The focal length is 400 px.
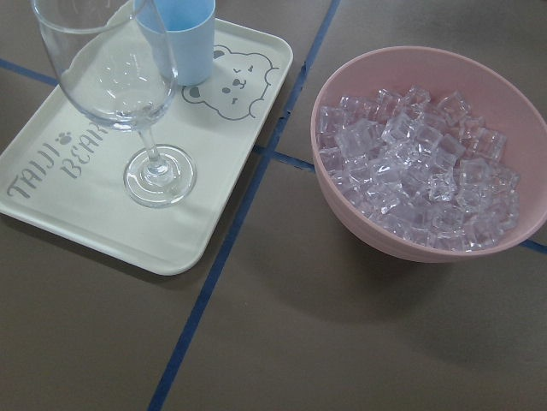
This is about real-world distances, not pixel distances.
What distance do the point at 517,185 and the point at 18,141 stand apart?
0.475 m

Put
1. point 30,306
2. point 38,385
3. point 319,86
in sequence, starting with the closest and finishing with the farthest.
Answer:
point 38,385 → point 30,306 → point 319,86

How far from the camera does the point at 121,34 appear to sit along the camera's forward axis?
244 millimetres

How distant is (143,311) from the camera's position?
0.340m

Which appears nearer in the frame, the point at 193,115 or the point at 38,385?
the point at 38,385

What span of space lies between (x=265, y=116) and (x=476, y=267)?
10.08 inches

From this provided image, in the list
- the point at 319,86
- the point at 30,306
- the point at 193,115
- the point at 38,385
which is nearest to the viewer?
the point at 38,385

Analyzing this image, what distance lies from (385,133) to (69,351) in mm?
326

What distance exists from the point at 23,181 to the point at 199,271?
0.198 meters

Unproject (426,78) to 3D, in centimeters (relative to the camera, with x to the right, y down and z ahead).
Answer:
(14.5, -12.3, 37.8)

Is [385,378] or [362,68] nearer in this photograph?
[385,378]

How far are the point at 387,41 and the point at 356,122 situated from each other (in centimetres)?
20.5

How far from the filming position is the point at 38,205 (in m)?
0.377

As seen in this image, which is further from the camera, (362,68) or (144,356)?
(362,68)

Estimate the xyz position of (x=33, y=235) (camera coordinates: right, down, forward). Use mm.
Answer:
(-221, 26, 365)

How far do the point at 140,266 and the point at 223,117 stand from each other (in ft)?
0.599

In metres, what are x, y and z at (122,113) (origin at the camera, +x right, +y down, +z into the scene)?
(-0.106, -0.066, 0.279)

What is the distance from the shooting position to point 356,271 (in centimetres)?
36.5

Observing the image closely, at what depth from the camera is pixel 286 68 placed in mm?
455

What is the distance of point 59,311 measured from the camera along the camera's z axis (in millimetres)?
337

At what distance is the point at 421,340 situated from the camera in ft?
1.118

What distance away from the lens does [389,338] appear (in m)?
0.340

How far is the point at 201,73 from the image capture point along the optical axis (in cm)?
43.8
